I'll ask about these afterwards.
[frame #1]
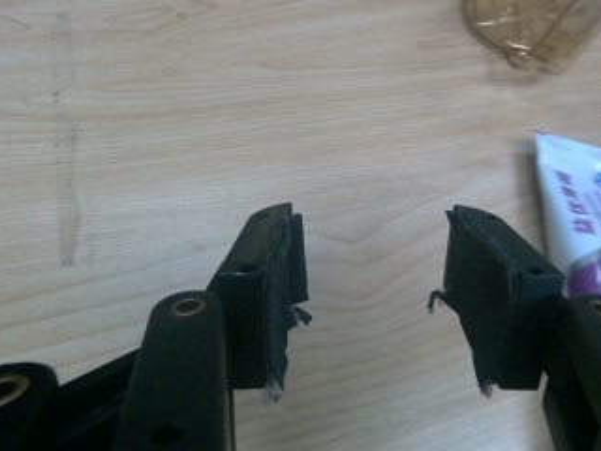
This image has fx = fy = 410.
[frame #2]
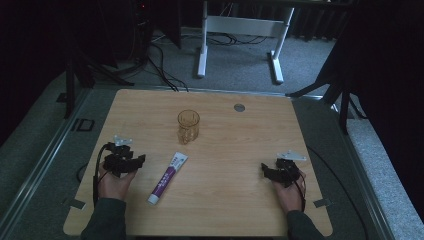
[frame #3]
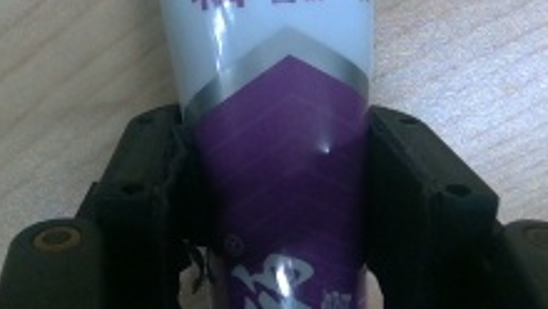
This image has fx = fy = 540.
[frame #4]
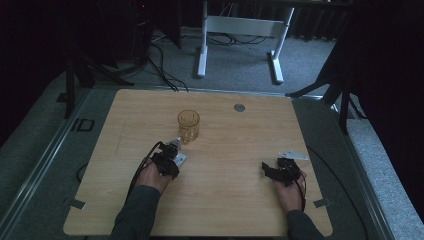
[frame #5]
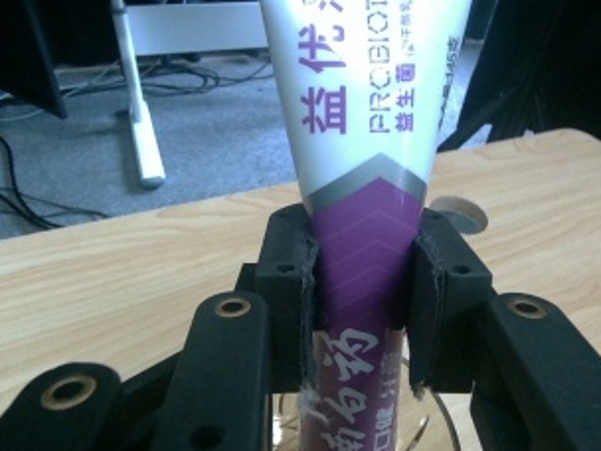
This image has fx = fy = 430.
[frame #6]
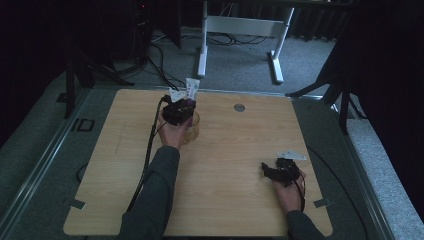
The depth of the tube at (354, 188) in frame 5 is 8.3 cm.
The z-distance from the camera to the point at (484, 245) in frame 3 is 7.4 cm.
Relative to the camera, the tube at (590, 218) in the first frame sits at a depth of 16.1 cm.
